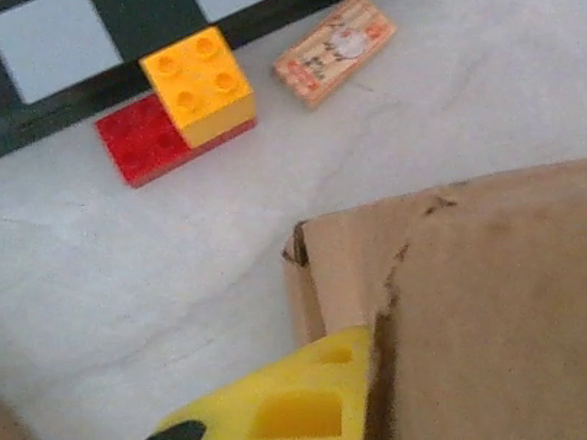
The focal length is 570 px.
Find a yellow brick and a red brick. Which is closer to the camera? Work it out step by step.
Yellow brick: at (202, 83), depth ≈ 22.2 cm
Red brick: at (138, 141), depth ≈ 24.9 cm
Depths: 22.2 < 24.9
Closer: yellow brick
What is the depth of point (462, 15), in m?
0.312
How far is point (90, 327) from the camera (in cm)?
25.0
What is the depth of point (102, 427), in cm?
24.2
